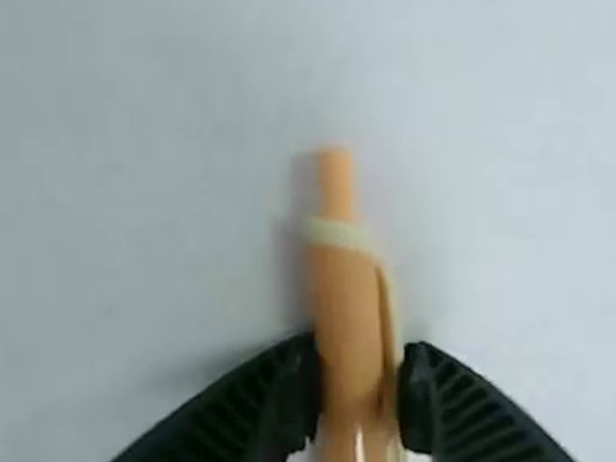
> Seen from the camera, which is farther off, the orange pen at pixel (341, 224) or the spot at (258, 388)?
The orange pen at pixel (341, 224)
> How far are the spot at (289, 74) and the orange pen at pixel (341, 224) from each other? Use centimetres.
3.0 centimeters
> How much distance separates the camera from the spot at (537, 181)? Use centimetres.
14.6 centimeters
> For this image, determine the depth of the spot at (124, 140). Use centimetres.
13.2 centimeters
> I'd like the distance from the camera to the spot at (54, 155). Use centimetres.
13.1 centimeters
> What's the distance from my viewpoint to the spot at (289, 74)? Use centimetres.
13.1 centimeters
> Find the depth of the spot at (429, 147). Use centimetres.
14.2 centimeters
> Quick one: depth of the spot at (445, 195)? Use centimetres.
14.5 centimeters
